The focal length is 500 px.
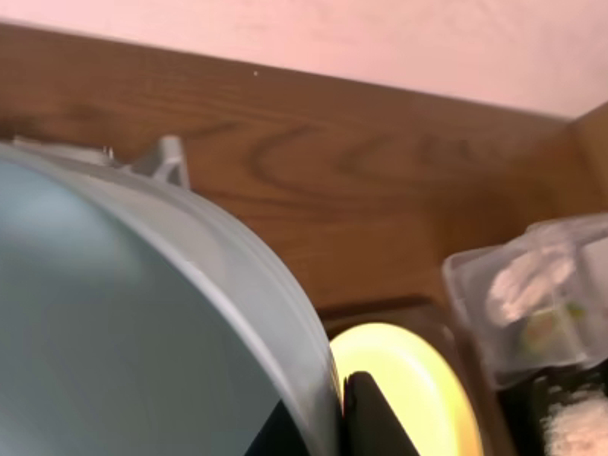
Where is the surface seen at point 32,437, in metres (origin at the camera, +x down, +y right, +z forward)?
(0.056, -0.073, 0.138)

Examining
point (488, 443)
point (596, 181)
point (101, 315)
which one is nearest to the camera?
point (101, 315)

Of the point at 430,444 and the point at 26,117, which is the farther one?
the point at 430,444

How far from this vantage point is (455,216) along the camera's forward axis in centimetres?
56.0

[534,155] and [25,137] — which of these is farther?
[534,155]

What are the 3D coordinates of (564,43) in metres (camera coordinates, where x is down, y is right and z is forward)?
(-0.242, 0.342, 0.617)

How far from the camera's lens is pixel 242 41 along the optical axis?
0.431 m

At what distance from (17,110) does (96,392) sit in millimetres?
253

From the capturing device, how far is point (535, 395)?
1.674ft

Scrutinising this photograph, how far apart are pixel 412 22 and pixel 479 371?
34.5 centimetres

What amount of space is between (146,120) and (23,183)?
0.261 metres

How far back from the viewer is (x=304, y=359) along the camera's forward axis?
0.271 feet

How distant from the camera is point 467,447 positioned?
1.325ft

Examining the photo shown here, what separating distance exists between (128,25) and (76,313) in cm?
30.5

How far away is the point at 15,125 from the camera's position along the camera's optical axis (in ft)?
1.042

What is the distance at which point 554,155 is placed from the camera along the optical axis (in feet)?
2.646

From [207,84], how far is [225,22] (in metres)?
0.053

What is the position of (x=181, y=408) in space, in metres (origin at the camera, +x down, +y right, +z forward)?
(0.049, -0.033, 0.136)

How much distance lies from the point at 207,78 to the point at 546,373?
1.547 feet

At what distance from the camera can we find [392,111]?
571mm

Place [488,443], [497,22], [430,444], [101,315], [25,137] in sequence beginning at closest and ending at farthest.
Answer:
[101,315] < [25,137] < [430,444] < [488,443] < [497,22]

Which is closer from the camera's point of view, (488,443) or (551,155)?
(488,443)

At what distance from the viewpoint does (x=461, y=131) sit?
64.9cm
